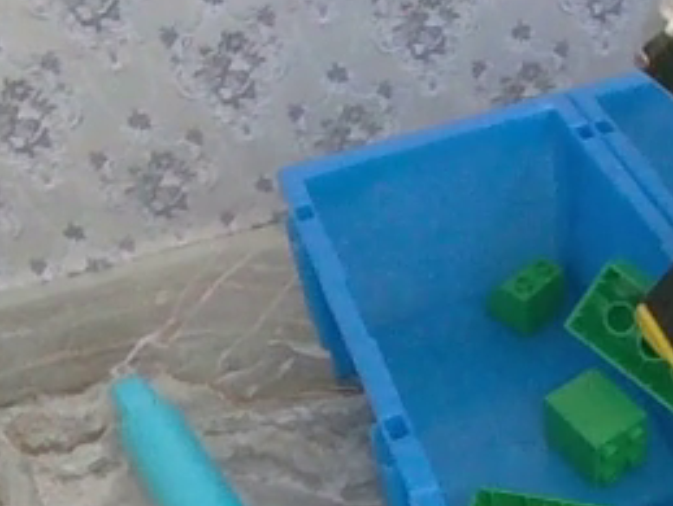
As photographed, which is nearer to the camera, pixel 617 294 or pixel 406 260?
pixel 617 294

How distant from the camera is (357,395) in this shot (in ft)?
1.775

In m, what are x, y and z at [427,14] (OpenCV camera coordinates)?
(0.055, -0.140, 0.610)

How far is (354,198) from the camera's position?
1.686 feet

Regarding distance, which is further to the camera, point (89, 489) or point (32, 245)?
point (32, 245)

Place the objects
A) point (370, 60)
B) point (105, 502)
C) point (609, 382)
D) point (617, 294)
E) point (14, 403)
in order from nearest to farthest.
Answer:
1. point (617, 294)
2. point (609, 382)
3. point (105, 502)
4. point (14, 403)
5. point (370, 60)

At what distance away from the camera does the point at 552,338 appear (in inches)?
21.28

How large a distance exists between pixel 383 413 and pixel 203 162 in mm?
297

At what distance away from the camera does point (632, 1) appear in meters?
0.632

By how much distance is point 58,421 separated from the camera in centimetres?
56.3

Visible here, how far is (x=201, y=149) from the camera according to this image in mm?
636

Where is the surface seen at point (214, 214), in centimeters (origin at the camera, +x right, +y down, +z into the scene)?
(-7.4, -2.4, 66.8)

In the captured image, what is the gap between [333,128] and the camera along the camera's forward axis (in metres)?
0.647

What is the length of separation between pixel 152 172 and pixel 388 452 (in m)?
0.309

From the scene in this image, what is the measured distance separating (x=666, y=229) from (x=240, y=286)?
10.72 inches

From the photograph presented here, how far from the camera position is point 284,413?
54.0 centimetres

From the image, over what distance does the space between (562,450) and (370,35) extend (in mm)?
273

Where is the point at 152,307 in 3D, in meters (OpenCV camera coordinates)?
(-0.104, 0.032, 0.616)

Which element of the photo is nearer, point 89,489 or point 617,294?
point 617,294

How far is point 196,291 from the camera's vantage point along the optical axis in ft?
2.039

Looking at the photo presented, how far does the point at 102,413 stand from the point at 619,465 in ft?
0.892

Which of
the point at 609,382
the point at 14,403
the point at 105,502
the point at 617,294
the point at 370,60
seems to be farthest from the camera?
the point at 370,60

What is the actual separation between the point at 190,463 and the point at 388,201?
0.158 metres
